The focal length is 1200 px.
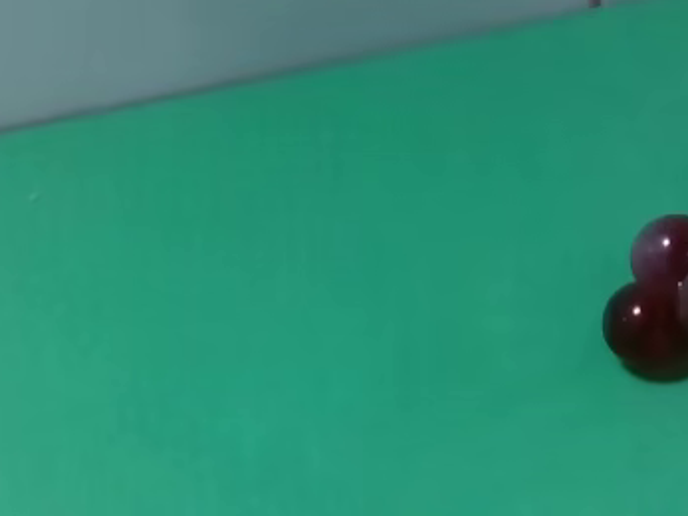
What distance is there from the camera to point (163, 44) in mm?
597

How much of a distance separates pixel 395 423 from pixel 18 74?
0.298 meters

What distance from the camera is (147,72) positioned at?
1.982 feet

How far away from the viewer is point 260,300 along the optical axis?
0.467 m

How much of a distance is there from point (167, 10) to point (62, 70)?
0.061 metres

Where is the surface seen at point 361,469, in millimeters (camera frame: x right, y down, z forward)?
(6, 70, 392)

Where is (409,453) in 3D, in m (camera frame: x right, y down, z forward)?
(0.022, 0.065, 0.394)

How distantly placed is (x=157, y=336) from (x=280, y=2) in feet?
0.664

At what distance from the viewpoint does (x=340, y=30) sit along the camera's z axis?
0.602m

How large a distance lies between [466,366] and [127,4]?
268mm

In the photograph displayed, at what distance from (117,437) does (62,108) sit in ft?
0.787

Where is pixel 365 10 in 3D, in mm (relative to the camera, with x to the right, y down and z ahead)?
(11, -120, 597)

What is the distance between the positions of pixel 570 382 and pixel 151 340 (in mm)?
161

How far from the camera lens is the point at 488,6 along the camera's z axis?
60.2cm

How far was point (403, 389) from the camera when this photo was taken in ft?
1.367

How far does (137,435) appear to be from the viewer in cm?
42.3

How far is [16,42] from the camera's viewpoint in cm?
58.8

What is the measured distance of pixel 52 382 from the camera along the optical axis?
453 millimetres
